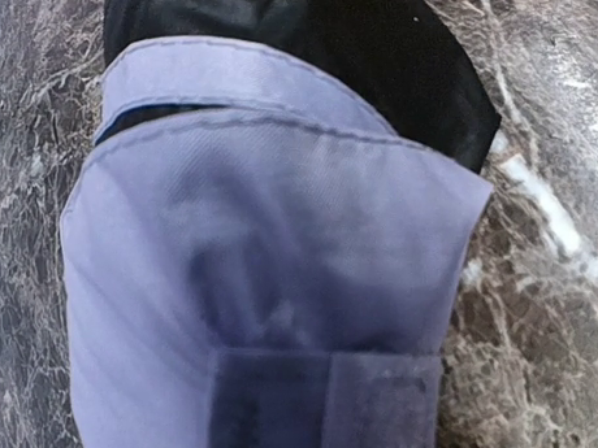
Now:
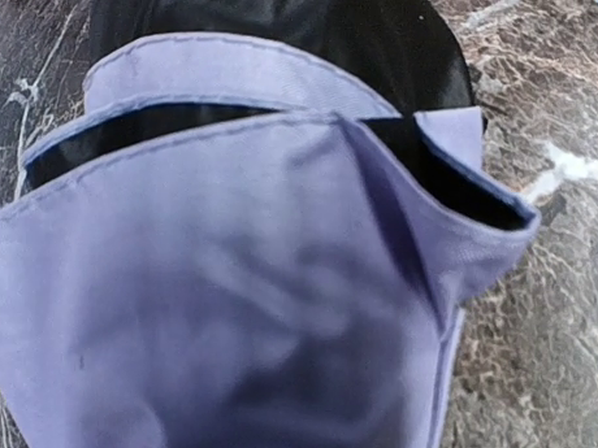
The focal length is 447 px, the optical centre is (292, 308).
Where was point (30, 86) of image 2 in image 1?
out of view
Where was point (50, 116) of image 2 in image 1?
out of view
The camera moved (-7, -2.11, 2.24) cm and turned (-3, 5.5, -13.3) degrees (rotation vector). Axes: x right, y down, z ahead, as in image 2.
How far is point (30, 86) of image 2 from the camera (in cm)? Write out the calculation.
In image 1: out of view, so can't triangulate
Estimated depth ≈ 16.9 cm
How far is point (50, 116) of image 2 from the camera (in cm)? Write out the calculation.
In image 1: out of view, so can't triangulate
Estimated depth ≈ 15.8 cm
